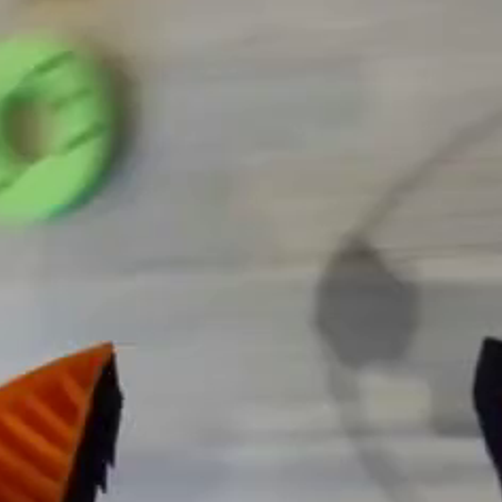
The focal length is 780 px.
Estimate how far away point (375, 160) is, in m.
0.371
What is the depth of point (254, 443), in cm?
40.7
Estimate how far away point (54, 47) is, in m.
0.380
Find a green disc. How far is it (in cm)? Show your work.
Position in the image: (32, 73)
Edge pixels: (30, 39), (30, 222)
Size in the image = 222 - 39 = 183 px
Actual size: about 8.9 cm
Depth = focal length * actual size / size in the image = 780 * 8.9 / 183 = 37.9 cm
